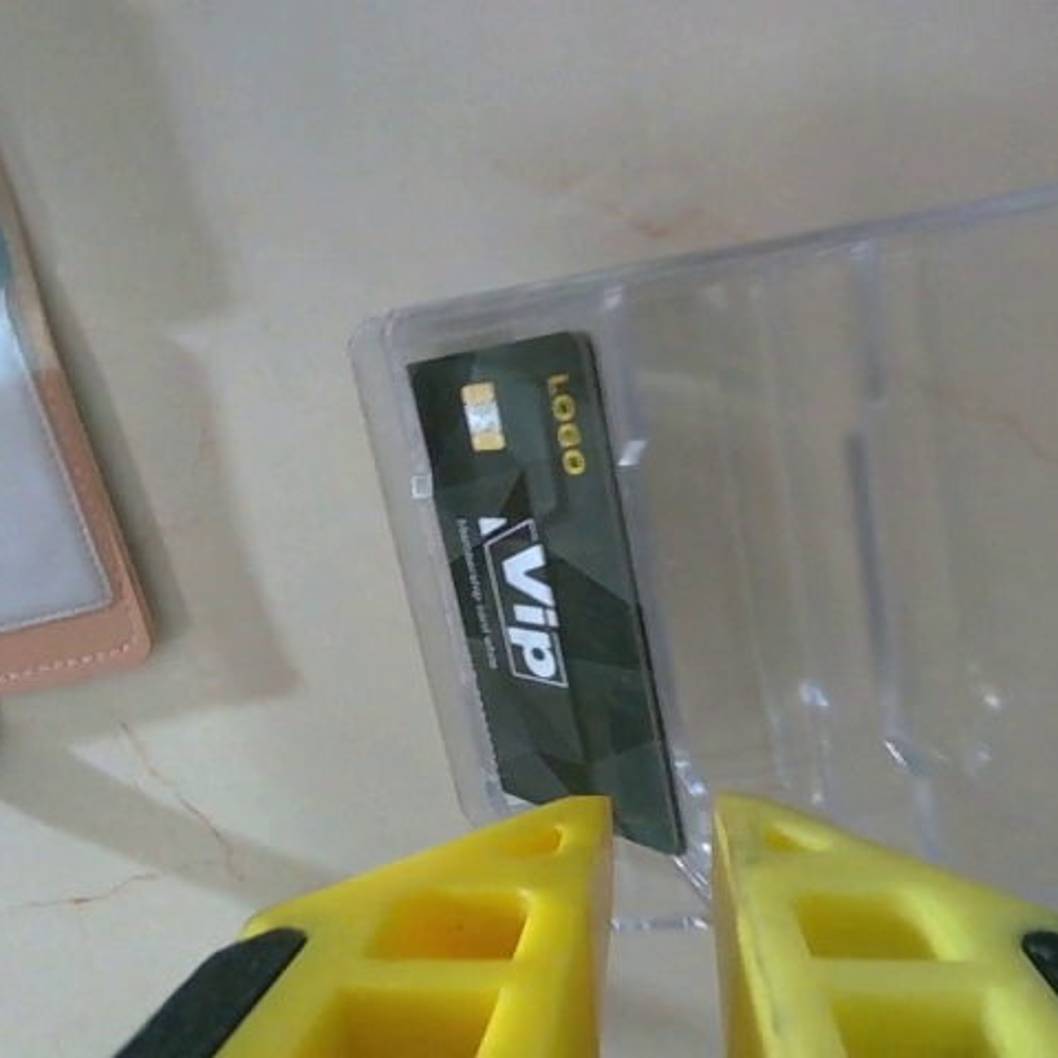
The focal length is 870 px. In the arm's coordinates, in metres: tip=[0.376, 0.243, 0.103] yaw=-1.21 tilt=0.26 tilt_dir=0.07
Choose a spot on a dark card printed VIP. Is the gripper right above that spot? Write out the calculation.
Dark card printed VIP: at (512, 413)
Going straight down, the gripper lands at: (643, 686)
Gap right in the picture ≈ -0.020 m
Gap up in the picture ≈ 0.042 m
Picture right, in the arm's axes = (cos(yaw), sin(yaw)) = (cos(-1.21), sin(-1.21)) = (0.353, -0.936)
Picture up, in the arm's axes = (-sin(yaw), cos(yaw)) = (0.936, 0.353)
Move = gap right · picture right + gap up · picture up = -0.020 · (0.353, -0.936) + 0.042 · (0.936, 0.353) = (0.032, 0.034) m
New position = tip + move = (0.376, 0.243) + (0.032, 0.034) = (0.408, 0.277) m
Distance to move = √(0.032² + 0.034²) = 0.047 m
Lined up (within 0.02 m)? 0.047 ≥ 0.02, so no
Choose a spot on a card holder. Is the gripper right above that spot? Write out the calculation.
Card holder: at (47, 596)
Going straight down, the gripper lands at: (643, 686)
Gap right in the picture ≈ -0.114 m
Gap up in the picture ≈ 0.004 m
Picture right, in the arm's axes = (cos(yaw), sin(yaw)) = (cos(-1.21), sin(-1.21)) = (0.353, -0.936)
Picture up, in the arm's axes = (-sin(yaw), cos(yaw)) = (0.936, 0.353)
Move = gap right · picture right + gap up · picture up = -0.114 · (0.353, -0.936) + 0.004 · (0.936, 0.353) = (-0.036, 0.108) m
New position = tip + move = (0.376, 0.243) + (-0.036, 0.108) = (0.340, 0.351) m
Distance to move = √((-0.036)² + 0.108²) = 0.114 m
Lined up (within 0.02 m)? 0.114 ≥ 0.02, so no
